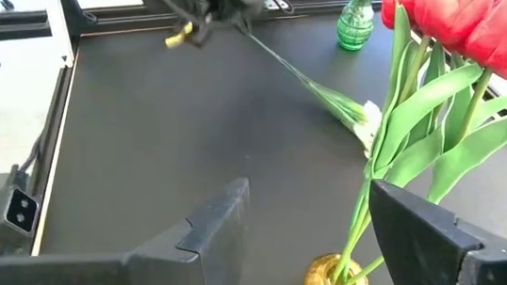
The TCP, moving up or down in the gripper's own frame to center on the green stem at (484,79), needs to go 3.2cm up.
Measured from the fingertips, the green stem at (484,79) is 9.7cm away.
